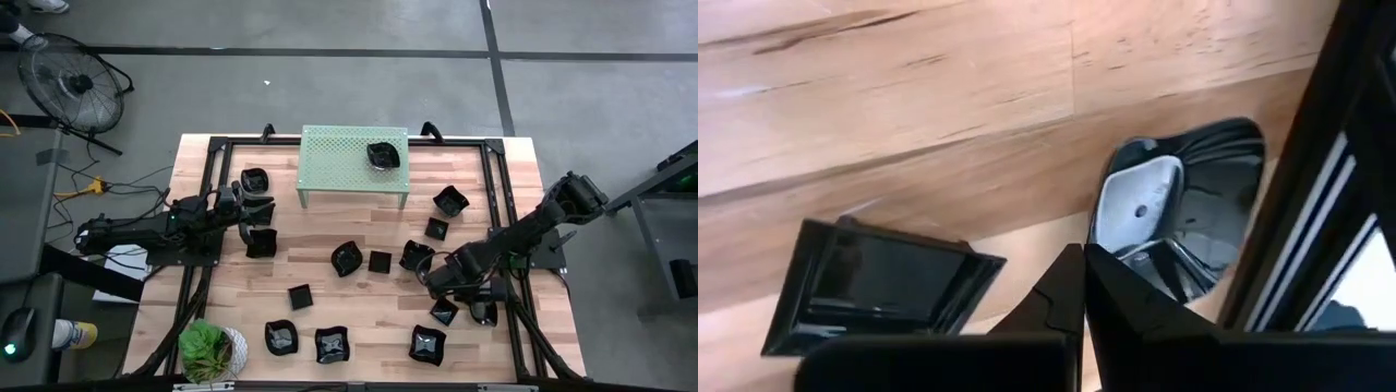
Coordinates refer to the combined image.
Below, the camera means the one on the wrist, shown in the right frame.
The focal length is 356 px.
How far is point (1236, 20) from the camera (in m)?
0.118
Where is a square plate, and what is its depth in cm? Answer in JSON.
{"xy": [878, 287], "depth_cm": 12.4}
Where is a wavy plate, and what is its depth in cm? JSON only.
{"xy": [1178, 212], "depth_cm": 15.9}
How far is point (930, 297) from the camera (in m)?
0.135
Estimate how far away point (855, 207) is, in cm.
11.6
